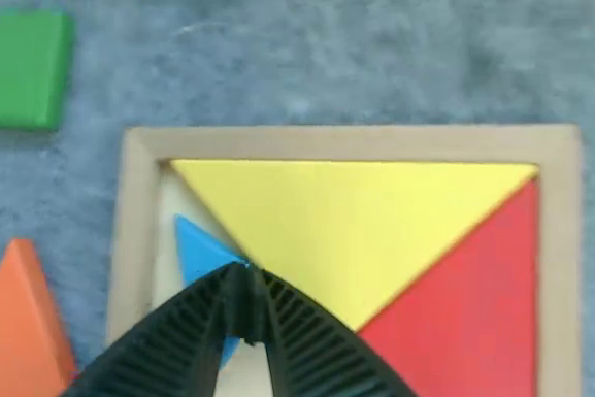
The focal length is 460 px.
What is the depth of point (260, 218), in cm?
12.1
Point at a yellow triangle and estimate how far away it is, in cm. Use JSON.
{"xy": [349, 222], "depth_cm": 11.8}
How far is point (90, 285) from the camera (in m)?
0.135
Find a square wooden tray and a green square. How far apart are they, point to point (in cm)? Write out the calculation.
Square wooden tray: at (349, 139), depth ≈ 12.0 cm
Green square: at (8, 69), depth ≈ 13.9 cm
Offset across the image ≈ 10.1 cm
Depth offset = 13.9 - 12.0 = 1.9 cm
Total distance = sqrt(offset across the image^2 + depth offset^2) = sqrt(10.1^2 + 1.9^2) = 10.3 cm
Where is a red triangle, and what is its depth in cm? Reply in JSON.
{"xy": [472, 323], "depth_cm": 11.1}
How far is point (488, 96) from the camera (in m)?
0.125
